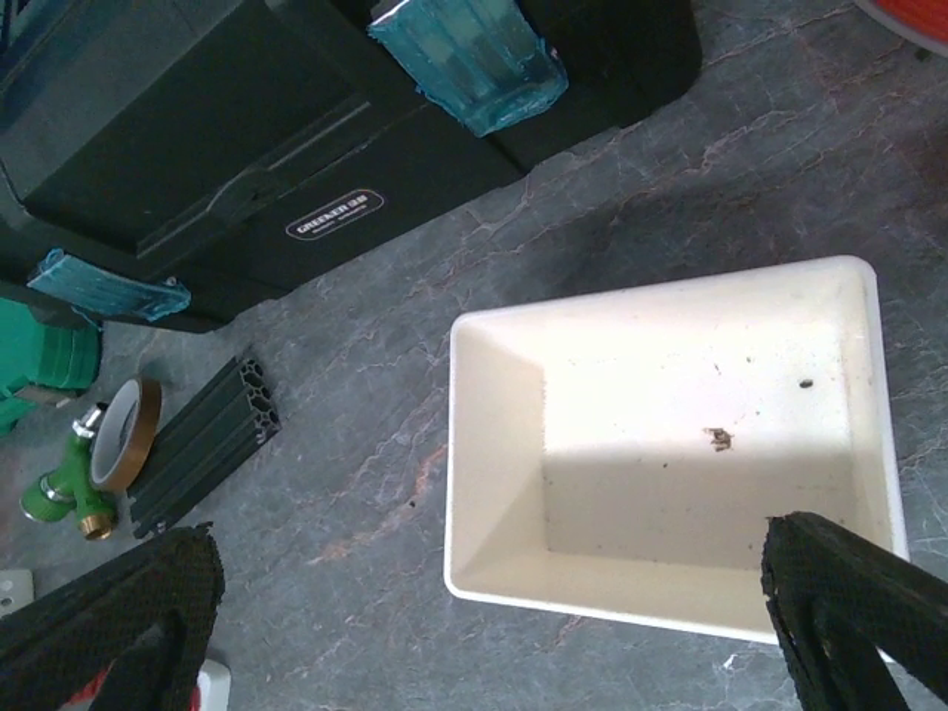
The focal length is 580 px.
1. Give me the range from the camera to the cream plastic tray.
24.3 centimeters
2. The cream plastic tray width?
14.2 centimeters
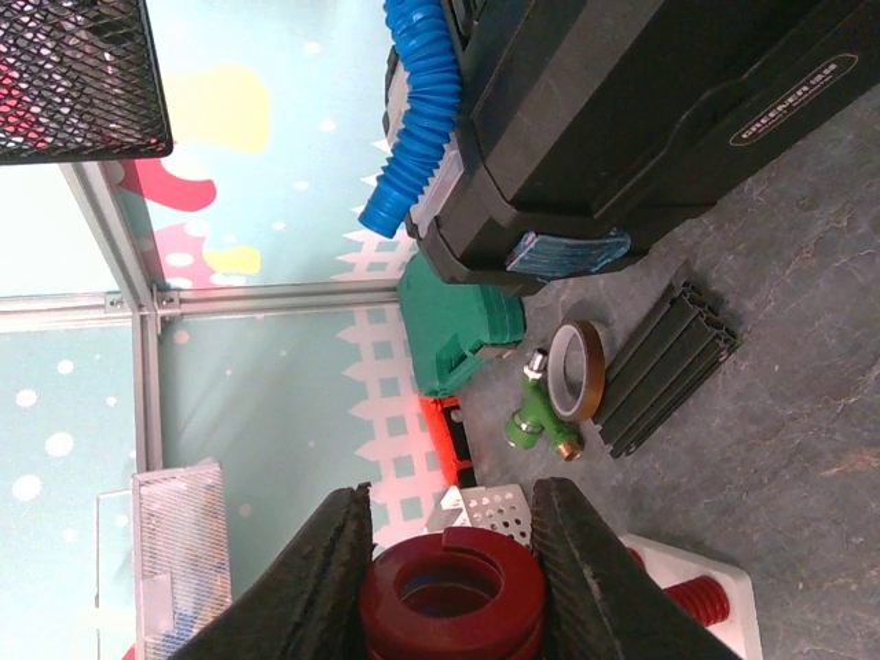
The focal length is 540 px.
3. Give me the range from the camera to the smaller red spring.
35.5 centimeters
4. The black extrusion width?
6.0 centimeters
